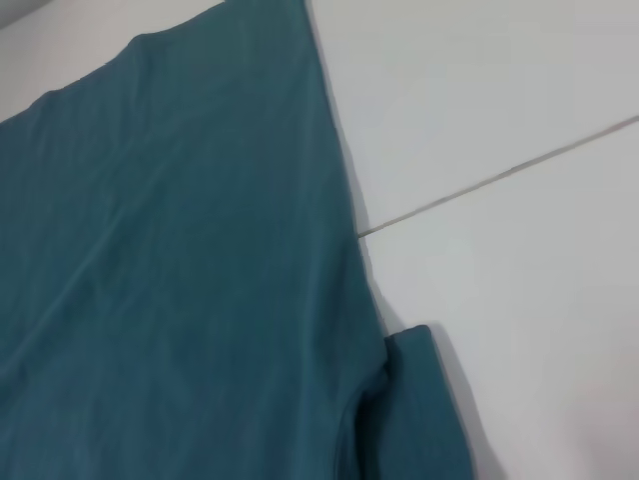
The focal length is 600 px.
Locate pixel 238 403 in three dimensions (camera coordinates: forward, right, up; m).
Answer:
(0.295, -0.042, -0.079)

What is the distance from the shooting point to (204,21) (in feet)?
1.814

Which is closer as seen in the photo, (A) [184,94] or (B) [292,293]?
(B) [292,293]

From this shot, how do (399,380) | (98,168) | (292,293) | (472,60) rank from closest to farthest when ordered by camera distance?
(399,380) → (292,293) → (472,60) → (98,168)

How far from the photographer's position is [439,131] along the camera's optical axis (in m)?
0.350

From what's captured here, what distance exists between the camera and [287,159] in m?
0.390

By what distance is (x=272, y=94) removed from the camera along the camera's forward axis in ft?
1.444

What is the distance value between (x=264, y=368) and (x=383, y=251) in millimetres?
85

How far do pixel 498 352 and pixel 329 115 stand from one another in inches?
8.05

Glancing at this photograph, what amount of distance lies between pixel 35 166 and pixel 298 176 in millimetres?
276

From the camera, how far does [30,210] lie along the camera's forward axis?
0.485 metres

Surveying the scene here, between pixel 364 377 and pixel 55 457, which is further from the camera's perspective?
pixel 55 457

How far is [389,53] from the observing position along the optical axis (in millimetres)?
414

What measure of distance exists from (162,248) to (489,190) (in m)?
0.207

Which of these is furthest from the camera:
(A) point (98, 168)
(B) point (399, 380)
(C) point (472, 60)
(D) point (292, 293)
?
(A) point (98, 168)

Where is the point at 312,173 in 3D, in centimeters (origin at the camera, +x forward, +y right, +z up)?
(37.1, -0.8, 4.1)

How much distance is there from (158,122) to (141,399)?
240mm

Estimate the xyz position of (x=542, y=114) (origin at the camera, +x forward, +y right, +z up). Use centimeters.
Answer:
(32.6, 11.6, 6.8)

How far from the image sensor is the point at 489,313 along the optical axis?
0.269m

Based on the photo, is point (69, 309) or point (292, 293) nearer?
point (292, 293)

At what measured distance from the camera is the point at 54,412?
344mm

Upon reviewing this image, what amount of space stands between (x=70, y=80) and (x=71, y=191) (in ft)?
0.598

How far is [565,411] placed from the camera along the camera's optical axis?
233mm
